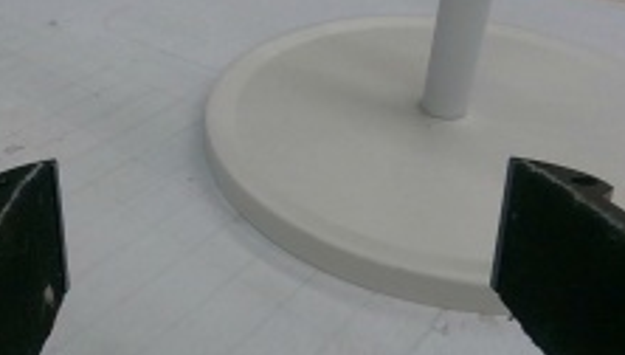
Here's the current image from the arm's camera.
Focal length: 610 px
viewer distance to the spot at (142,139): 26.4cm.
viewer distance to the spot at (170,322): 18.4cm.
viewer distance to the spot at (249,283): 20.0cm.
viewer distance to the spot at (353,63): 30.6cm.
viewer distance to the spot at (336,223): 20.8cm.
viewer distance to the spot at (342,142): 24.9cm.
